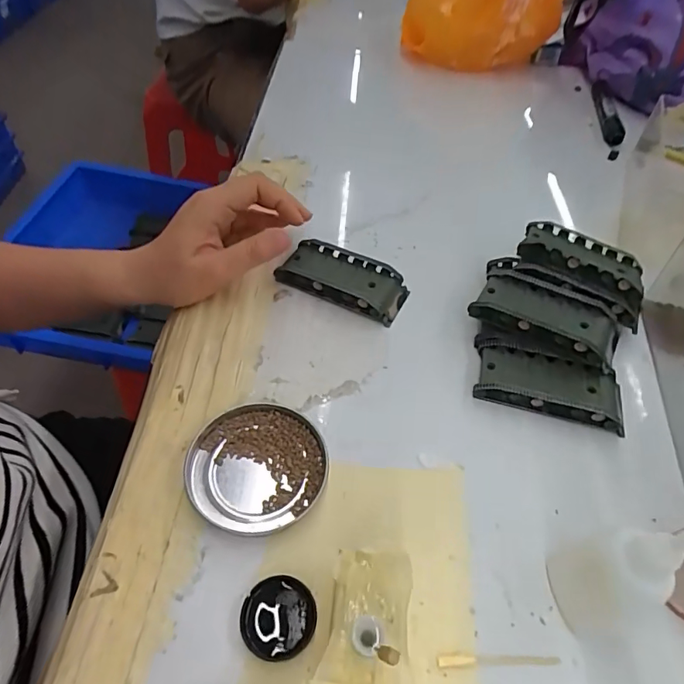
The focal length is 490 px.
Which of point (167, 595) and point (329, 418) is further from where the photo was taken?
point (329, 418)

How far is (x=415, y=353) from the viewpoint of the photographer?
35.0 cm

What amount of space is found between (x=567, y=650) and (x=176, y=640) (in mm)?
189

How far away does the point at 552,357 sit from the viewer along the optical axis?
0.335m

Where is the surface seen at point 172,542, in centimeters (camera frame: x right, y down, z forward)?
(-9.0, 10.7, 25.9)

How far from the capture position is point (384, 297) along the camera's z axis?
36.6 centimetres

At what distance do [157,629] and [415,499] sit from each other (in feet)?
0.484

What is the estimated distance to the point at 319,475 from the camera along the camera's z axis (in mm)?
287

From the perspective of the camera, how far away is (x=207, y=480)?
282 millimetres

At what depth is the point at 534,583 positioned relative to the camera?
0.258 meters

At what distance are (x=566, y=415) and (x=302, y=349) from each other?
18.0cm

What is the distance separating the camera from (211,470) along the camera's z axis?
0.285m

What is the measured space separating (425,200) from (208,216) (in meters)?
0.841

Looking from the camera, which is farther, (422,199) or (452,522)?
(422,199)

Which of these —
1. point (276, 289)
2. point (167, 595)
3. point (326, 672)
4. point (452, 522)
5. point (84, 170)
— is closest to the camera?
point (326, 672)

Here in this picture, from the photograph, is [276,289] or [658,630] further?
[276,289]

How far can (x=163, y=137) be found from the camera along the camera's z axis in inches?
50.21

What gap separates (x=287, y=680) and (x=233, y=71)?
101.0 centimetres

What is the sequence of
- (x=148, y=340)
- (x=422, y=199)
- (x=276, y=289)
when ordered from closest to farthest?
1. (x=276, y=289)
2. (x=148, y=340)
3. (x=422, y=199)

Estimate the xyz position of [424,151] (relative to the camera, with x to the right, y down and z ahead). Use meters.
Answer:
(0.156, -0.361, 0.925)

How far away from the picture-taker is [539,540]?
0.894 ft

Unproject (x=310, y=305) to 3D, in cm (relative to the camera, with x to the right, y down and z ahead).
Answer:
(-2.4, -2.8, 37.7)

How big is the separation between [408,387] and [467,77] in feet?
1.702
